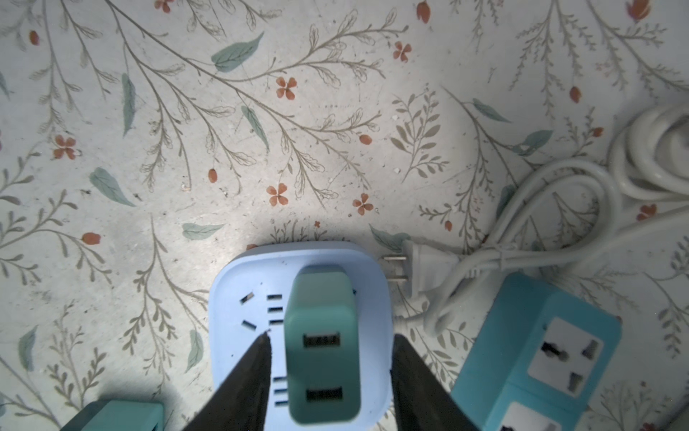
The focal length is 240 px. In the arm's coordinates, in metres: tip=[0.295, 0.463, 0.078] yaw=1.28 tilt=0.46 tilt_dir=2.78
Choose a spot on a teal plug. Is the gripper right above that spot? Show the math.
Teal plug: pixel (321, 324)
Going straight down, the gripper lands at: (329, 347)
Offset right in the picture ≈ -0.003 m
Offset up in the picture ≈ 0.014 m
Picture right, in the arm's axes = (cos(yaw), sin(yaw)) = (cos(1.28), sin(1.28)) = (0.287, 0.958)
Picture up, in the arm's axes = (-sin(yaw), cos(yaw)) = (-0.958, 0.287)
Move = offset right * picture right + offset up * picture up = -0.003 * (0.287, 0.958) + 0.014 * (-0.958, 0.287) = (-0.014, 0.001) m
Goal = tip + move = (0.295, 0.463) + (-0.014, 0.001) = (0.281, 0.464) m
Distance to move = sqrt((-0.014)^2 + 0.001^2) = 0.014 m
Lined up (within 0.02 m)? 0.014 < 0.02, so yes
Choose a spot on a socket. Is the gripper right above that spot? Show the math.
Socket: pixel (565, 358)
Going straight down, the gripper lands at: (329, 347)
Offset right in the picture ≈ 0.131 m
Offset up in the picture ≈ -0.027 m
Picture right, in the arm's axes = (cos(yaw), sin(yaw)) = (cos(1.28), sin(1.28)) = (0.287, 0.958)
Picture up, in the arm's axes = (-sin(yaw), cos(yaw)) = (-0.958, 0.287)
Move = offset right * picture right + offset up * picture up = 0.131 * (0.287, 0.958) + (-0.027) * (-0.958, 0.287) = (0.063, 0.118) m
Goal = tip + move = (0.295, 0.463) + (0.063, 0.118) = (0.358, 0.581) m
Distance to move = sqrt(0.063^2 + 0.118^2) = 0.134 m
Lined up (within 0.02 m)? 0.134 >= 0.02, so no
